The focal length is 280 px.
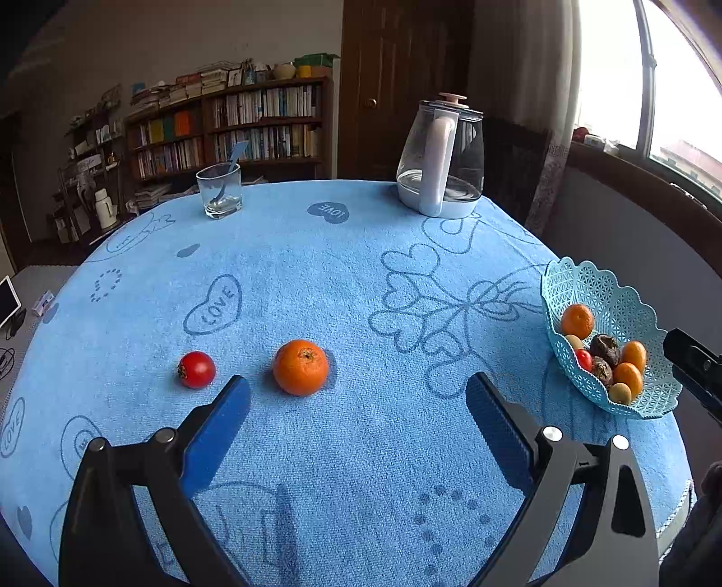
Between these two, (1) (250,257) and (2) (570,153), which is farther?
(2) (570,153)

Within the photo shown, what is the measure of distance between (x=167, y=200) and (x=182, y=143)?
45.5 cm

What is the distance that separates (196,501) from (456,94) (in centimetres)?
199.4

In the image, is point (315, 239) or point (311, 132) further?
point (311, 132)

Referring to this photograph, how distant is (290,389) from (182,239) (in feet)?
0.97

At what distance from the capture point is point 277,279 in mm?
279

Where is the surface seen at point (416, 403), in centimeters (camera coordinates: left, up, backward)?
(-4.2, -7.6, -18.6)

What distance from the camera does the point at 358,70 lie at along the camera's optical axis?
1322mm

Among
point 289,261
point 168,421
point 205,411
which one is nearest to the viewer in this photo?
point 205,411

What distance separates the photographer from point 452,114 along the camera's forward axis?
321mm

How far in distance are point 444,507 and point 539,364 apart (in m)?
0.16

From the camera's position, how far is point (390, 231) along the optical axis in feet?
1.20

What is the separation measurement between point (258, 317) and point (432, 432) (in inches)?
6.85

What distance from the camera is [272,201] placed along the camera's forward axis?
0.43 meters

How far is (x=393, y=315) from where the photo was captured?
25.1 centimetres

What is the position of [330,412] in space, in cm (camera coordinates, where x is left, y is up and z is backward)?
(1.9, -7.8, -17.7)

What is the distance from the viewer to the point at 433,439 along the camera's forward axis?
0.538 ft

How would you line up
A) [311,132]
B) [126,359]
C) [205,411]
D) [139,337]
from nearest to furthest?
1. [205,411]
2. [126,359]
3. [139,337]
4. [311,132]

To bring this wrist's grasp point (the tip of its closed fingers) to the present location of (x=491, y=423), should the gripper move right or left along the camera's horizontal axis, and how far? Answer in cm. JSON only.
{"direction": "right", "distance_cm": 4.9}

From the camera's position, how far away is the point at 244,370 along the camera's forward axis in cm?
19.6

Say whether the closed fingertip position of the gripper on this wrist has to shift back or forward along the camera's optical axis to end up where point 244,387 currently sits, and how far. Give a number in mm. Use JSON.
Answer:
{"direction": "back", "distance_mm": 26}

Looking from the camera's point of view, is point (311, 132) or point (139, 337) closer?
point (139, 337)

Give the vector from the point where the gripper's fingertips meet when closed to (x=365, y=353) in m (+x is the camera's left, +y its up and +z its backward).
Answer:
(-0.006, -0.010, -0.088)

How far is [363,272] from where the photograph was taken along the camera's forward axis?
295 millimetres

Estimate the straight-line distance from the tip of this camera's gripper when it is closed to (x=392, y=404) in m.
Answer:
0.07

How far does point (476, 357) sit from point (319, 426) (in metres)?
0.14

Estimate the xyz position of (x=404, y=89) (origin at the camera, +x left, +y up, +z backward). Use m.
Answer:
(-0.300, 1.328, -1.389)
